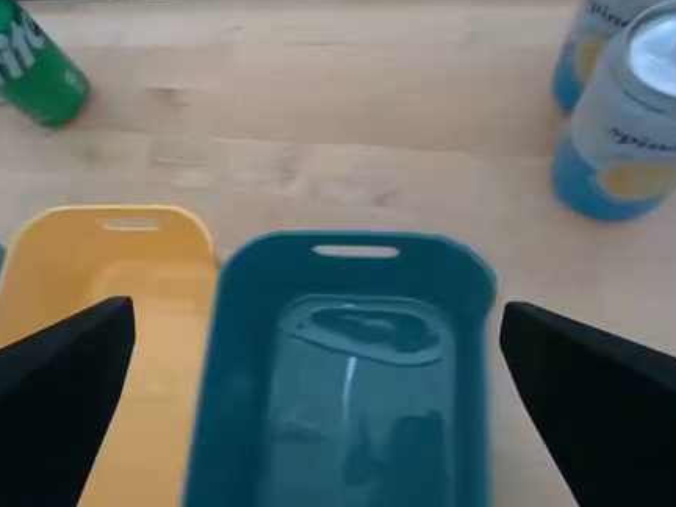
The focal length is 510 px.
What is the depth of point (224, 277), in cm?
28.1
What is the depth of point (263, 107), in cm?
41.7
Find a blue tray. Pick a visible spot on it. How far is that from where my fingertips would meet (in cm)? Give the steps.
Where the fingertips would meet: pixel (321, 315), depth ≈ 10.9 cm
Blue tray: pixel (341, 366), depth ≈ 31.9 cm
Ahead = object depth − fingertip depth = 31.9 − 10.9 = 21.0 cm
Right of the fingertips ≈ 3.4 cm
Down from the fingertips ≈ 6.8 cm
Total distance = √(ahead² + right² + down²) = √(21.0² + 3.4² + 6.8²) = 22.3 cm
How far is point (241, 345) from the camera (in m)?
0.298
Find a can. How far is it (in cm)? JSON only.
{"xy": [640, 124], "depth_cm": 23.2}
